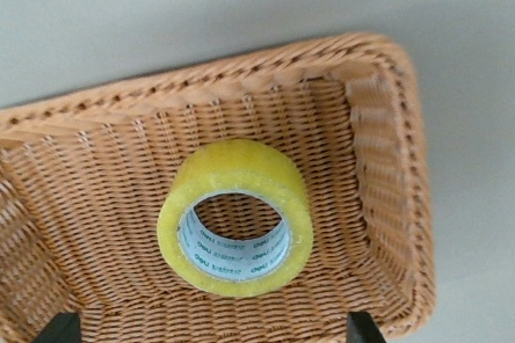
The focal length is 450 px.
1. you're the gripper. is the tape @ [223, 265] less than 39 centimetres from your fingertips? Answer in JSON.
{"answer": true}
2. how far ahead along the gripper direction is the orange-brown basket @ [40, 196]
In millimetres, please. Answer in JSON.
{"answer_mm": 203}
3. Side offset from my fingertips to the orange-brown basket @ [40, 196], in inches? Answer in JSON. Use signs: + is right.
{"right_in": -6.2}
